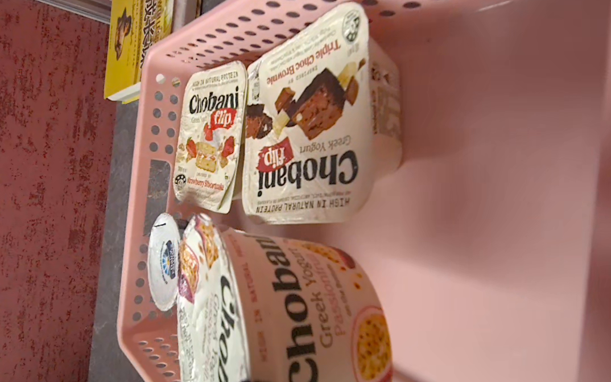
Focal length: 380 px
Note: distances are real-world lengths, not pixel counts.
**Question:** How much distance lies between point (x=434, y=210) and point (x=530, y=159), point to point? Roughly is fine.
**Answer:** around 0.05 m

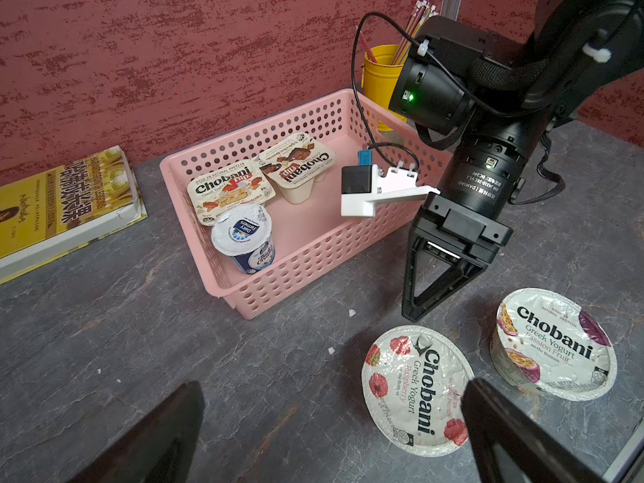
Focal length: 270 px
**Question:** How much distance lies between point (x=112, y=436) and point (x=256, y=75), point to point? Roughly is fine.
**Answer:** around 0.59 m

